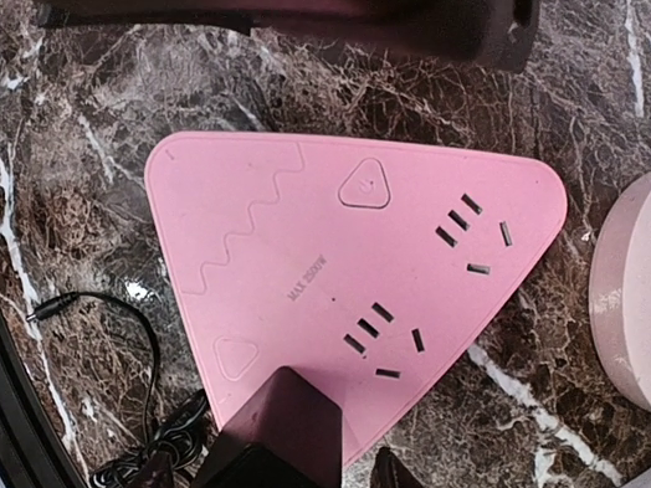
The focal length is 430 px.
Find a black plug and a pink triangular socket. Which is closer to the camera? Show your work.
Black plug: pixel (265, 467), depth ≈ 7.8 cm
Pink triangular socket: pixel (358, 268), depth ≈ 12.1 cm
Comparison: 7.8 < 12.1
Closer to the camera: black plug
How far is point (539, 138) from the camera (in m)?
0.14
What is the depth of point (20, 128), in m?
0.22
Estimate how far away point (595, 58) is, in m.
0.13
